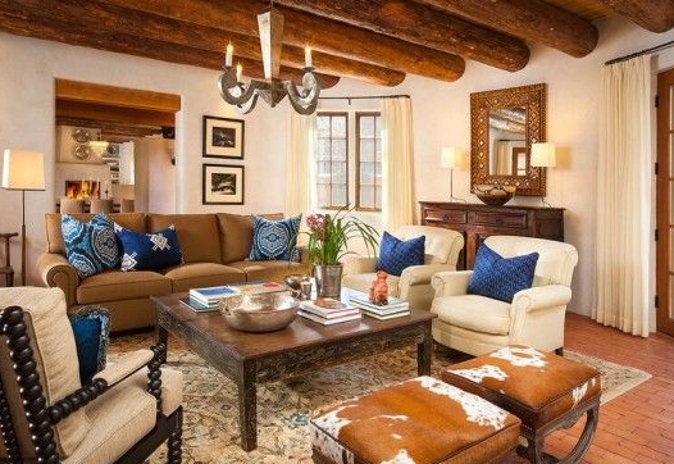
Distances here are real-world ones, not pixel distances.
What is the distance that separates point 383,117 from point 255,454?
4.83 meters

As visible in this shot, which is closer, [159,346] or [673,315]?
[159,346]

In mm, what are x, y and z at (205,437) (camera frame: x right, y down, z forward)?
(-607, 949, 2263)

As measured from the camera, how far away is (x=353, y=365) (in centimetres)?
319

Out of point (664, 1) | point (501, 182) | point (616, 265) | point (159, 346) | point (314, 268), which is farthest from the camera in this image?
point (501, 182)

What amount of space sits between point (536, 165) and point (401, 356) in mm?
2401

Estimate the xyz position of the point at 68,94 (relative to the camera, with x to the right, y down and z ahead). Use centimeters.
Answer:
(-314, -161, 560)

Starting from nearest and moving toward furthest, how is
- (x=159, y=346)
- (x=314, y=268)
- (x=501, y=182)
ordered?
(x=159, y=346)
(x=314, y=268)
(x=501, y=182)

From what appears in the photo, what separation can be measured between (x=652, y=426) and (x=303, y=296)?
1.94m

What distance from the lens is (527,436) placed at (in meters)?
1.79

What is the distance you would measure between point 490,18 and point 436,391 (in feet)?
9.81

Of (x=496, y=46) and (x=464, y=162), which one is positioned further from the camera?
(x=464, y=162)

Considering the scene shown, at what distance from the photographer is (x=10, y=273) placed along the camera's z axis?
4346 millimetres

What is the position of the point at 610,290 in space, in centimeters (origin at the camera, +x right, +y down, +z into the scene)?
(238, 51, 432)

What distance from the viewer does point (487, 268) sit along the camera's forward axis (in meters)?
3.38

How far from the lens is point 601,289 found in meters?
4.39

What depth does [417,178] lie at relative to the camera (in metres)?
6.19

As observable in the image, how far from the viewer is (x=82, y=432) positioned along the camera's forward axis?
141 cm

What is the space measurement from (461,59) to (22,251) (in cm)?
498

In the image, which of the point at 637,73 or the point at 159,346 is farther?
the point at 637,73

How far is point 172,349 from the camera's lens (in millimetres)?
3491

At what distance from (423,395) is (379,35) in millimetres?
3928

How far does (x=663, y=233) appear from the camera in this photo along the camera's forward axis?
407 centimetres
